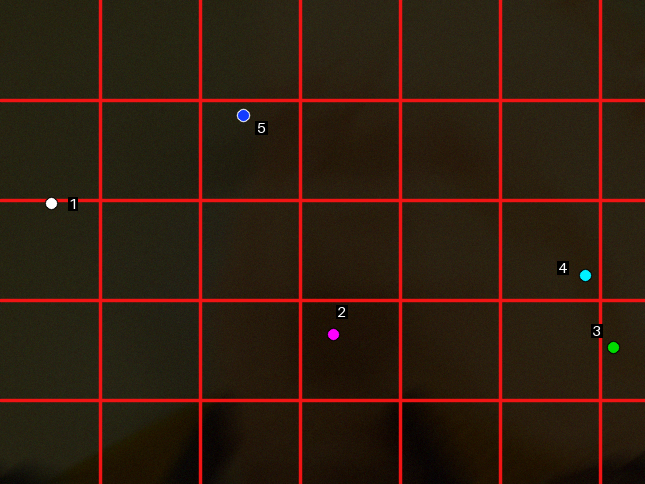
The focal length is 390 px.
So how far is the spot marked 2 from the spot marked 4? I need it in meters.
It comes to 0.116 m.
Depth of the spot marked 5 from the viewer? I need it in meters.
0.158 m or so.
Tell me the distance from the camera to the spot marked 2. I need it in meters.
Roughly 0.140 m.
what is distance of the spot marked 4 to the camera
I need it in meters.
About 0.141 m.
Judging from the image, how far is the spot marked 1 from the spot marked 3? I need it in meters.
I'd say 0.280 m.
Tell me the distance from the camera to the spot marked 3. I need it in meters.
It's 0.136 m away.
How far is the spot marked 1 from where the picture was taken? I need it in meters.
Roughly 0.150 m from the viewpoint.
